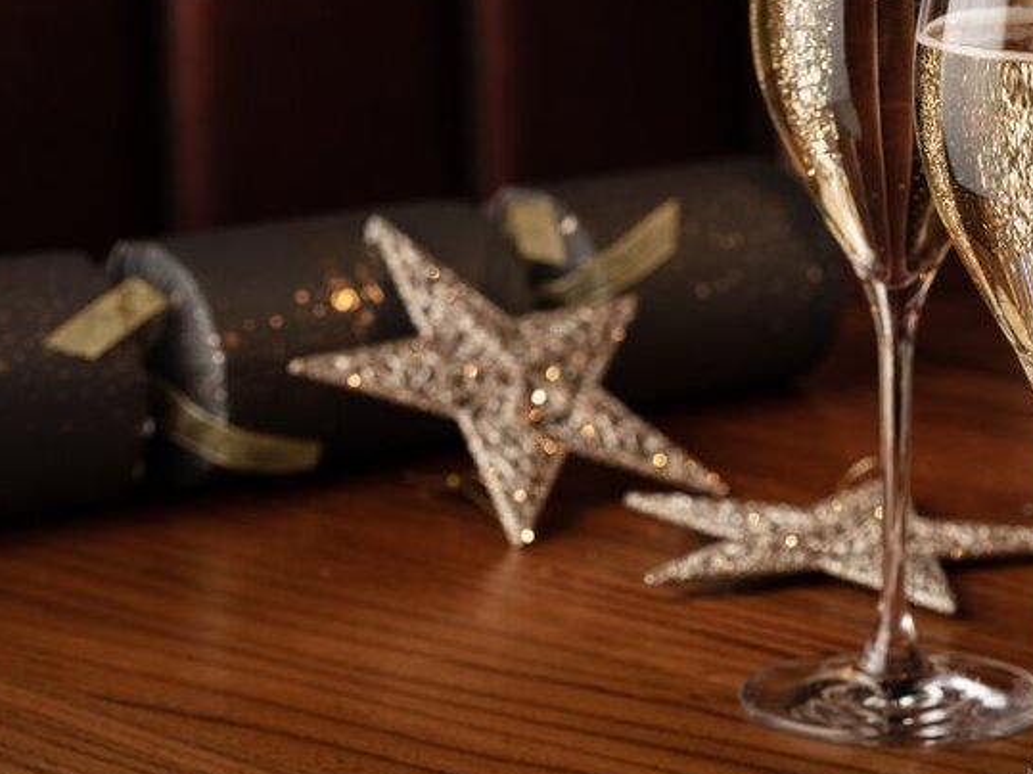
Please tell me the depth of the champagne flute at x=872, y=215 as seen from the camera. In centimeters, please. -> Close to 85.6 cm.
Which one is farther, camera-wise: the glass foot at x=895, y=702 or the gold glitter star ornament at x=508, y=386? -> That's the gold glitter star ornament.
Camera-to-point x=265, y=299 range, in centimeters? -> 103.8 cm from the camera.
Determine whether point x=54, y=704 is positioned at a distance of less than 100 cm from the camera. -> Yes
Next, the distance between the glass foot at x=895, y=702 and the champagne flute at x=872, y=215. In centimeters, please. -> Just about 11.7 cm.
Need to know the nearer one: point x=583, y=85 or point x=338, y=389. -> point x=338, y=389
